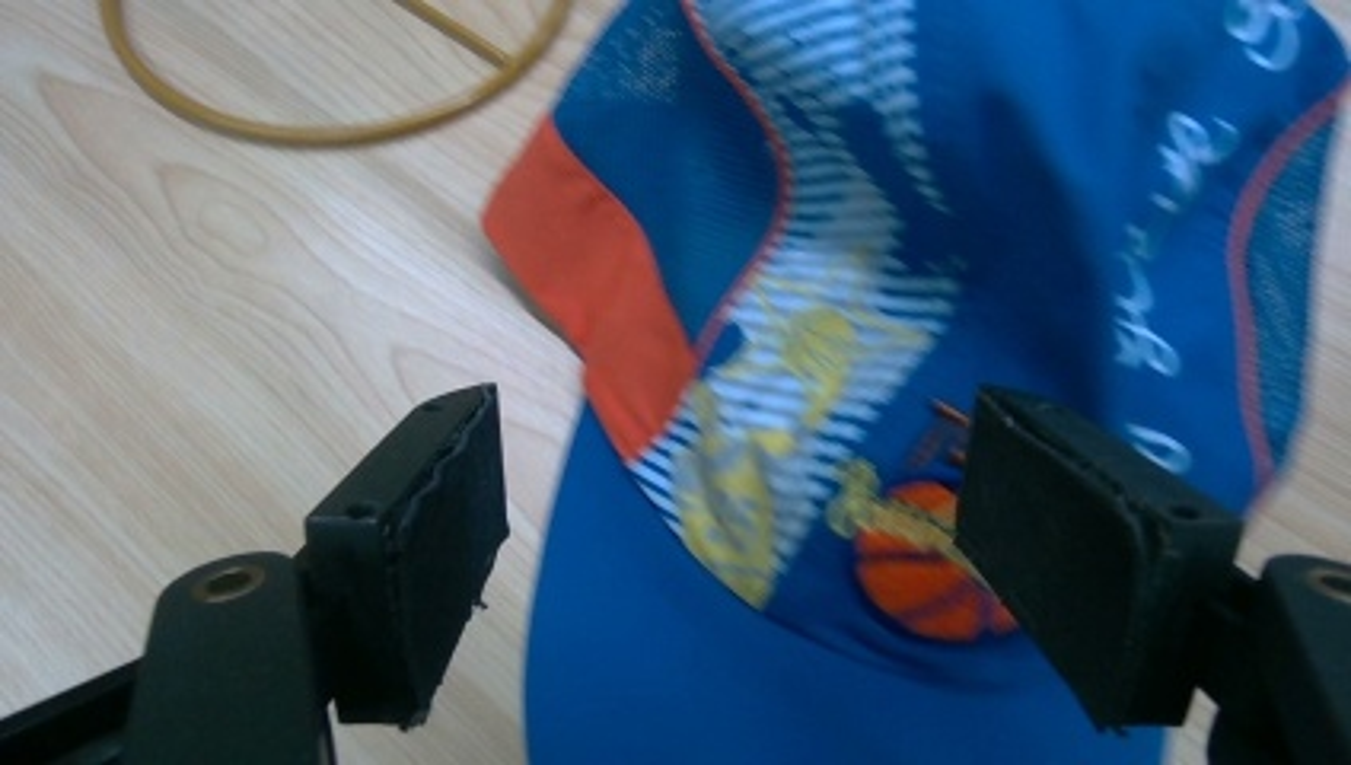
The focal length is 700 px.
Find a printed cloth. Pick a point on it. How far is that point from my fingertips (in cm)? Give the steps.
Where the fingertips would meet: pixel (729, 422), depth: about 11.2 cm
Printed cloth: pixel (890, 320), depth: about 13.3 cm
Forward = object depth - fingertip depth = 13.3 - 11.2 = 2.1 cm
Right of the fingertips: about 3.3 cm
Down from the fingertips: about -1.8 cm
Straight-line distance = sqrt(forward^2 + right^2 + down^2) = sqrt(2.1^2 + 3.3^2 + (-1.8)^2) = 4.3 cm
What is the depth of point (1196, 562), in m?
0.06
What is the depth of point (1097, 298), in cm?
9.9
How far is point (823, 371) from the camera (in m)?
0.14
